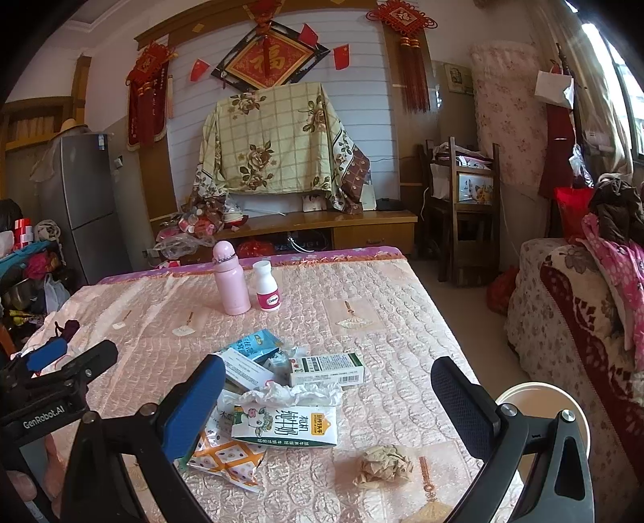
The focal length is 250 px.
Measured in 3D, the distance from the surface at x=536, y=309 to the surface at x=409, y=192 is 127.8 cm.
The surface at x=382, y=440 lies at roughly 25.4 cm from the camera.
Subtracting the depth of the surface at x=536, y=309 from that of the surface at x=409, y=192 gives 100.8 cm.
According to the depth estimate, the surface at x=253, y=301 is 58.9 cm from the camera.
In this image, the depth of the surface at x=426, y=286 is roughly 145.7 cm.
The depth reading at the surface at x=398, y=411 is 29.1 cm.
